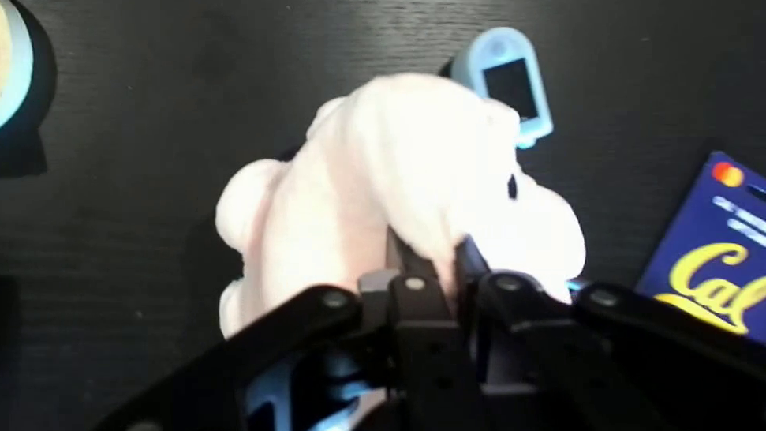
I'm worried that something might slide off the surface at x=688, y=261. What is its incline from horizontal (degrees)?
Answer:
2°
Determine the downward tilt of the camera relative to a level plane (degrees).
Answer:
77°
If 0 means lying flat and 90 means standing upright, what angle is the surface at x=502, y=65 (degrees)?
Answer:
1°
